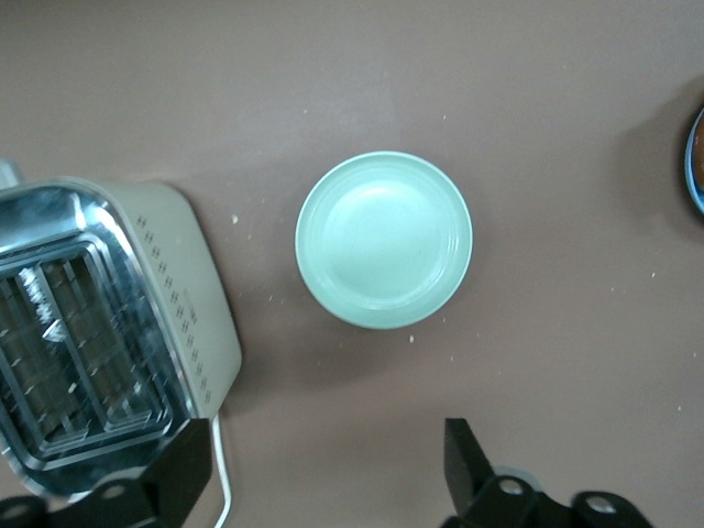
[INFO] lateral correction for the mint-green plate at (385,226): 0.04 meters to the right
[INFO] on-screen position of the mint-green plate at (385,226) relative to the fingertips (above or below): above
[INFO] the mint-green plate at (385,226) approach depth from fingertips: 0.33 meters
